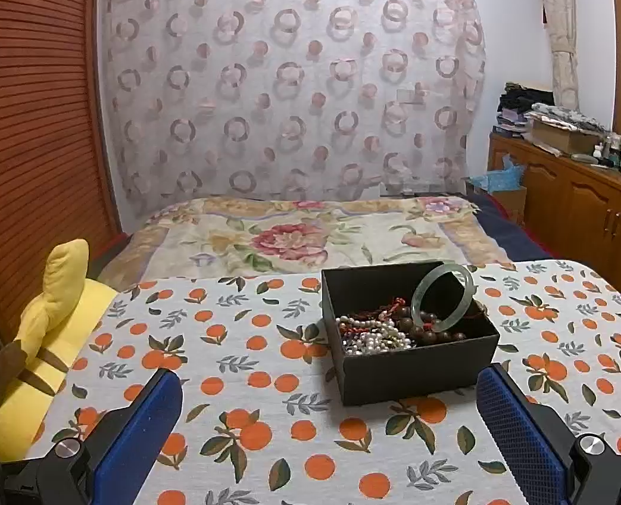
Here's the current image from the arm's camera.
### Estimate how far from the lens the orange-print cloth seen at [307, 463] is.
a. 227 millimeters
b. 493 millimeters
a.

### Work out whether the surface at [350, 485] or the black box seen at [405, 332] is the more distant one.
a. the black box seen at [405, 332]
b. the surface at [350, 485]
a.

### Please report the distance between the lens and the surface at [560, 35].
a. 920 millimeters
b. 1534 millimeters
b.

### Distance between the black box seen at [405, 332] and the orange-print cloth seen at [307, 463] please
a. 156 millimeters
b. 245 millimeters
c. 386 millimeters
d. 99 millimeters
a.

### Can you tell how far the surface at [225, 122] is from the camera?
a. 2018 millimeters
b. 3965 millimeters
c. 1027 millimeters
a.

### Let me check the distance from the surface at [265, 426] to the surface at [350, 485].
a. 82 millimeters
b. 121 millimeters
a.

